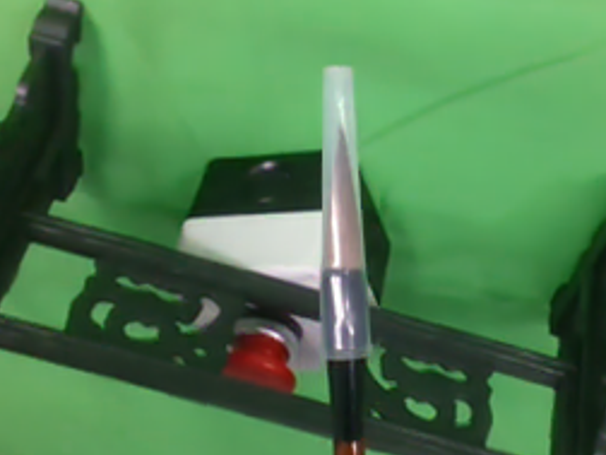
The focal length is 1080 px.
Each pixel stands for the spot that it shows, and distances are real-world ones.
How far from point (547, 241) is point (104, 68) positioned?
0.206 meters

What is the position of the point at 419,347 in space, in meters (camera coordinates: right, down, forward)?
(0.045, 0.047, 0.418)

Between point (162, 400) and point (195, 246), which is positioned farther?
point (162, 400)

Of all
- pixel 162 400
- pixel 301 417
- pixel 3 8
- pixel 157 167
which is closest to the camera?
pixel 301 417

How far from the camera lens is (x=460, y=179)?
1.519ft

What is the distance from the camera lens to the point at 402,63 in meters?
0.420

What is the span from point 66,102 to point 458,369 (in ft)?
0.631

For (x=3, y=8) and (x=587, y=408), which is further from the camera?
(x=3, y=8)

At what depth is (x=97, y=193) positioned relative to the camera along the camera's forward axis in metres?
0.522

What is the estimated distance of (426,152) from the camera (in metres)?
0.454

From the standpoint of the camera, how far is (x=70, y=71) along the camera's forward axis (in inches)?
17.48

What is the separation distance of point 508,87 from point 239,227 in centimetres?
12.4

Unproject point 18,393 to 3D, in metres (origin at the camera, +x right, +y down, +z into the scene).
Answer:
(-0.180, 0.105, 0.704)

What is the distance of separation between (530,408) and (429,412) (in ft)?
0.413

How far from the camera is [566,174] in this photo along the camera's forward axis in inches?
17.61

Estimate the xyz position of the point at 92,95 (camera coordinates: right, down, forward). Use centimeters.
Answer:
(-8.9, -5.6, 47.0)

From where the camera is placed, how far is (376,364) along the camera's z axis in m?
0.423

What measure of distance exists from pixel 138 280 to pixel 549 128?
0.173 m

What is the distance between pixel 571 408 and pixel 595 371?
1.8cm

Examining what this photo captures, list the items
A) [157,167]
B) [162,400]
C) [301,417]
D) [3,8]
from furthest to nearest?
[162,400]
[157,167]
[3,8]
[301,417]

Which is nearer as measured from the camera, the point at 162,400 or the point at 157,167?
the point at 157,167

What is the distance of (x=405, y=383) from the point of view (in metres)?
0.412

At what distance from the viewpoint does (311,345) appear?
45.7 centimetres
